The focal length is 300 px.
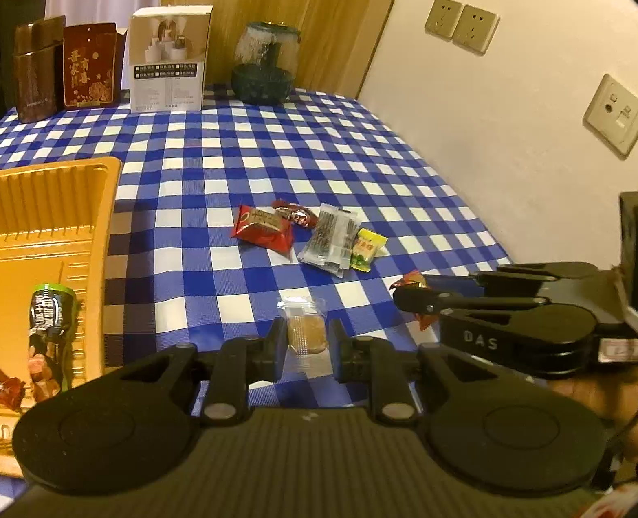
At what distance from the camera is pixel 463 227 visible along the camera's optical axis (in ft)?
1.415

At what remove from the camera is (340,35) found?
0.564 metres

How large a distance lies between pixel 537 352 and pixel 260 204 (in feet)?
0.990

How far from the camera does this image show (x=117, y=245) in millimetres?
246

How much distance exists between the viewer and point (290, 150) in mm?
436

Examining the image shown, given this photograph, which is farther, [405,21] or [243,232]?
[405,21]

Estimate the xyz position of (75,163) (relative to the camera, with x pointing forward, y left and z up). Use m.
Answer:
(0.211, 0.232, 0.090)

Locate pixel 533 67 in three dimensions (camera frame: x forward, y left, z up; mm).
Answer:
(307, -335, 289)

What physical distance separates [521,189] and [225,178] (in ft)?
1.415

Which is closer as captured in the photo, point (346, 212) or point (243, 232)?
point (243, 232)

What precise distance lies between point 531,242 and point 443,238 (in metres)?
0.154

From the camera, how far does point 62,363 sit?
15.2cm

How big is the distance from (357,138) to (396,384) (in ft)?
1.765

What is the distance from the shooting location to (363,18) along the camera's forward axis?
21.30 inches

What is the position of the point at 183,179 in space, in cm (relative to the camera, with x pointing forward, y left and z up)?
(33.2, 16.2, 9.5)

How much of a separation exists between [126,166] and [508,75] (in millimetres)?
587

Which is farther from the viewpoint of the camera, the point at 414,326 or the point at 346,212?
the point at 346,212

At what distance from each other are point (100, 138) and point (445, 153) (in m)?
0.594

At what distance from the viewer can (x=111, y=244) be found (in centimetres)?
24.5

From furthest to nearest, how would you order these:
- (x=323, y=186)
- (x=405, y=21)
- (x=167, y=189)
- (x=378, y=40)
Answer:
(x=378, y=40), (x=405, y=21), (x=323, y=186), (x=167, y=189)

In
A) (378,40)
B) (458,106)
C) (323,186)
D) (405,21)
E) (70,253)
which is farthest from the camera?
(378,40)

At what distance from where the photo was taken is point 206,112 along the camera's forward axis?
1.495 ft

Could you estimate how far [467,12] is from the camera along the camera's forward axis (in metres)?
0.368
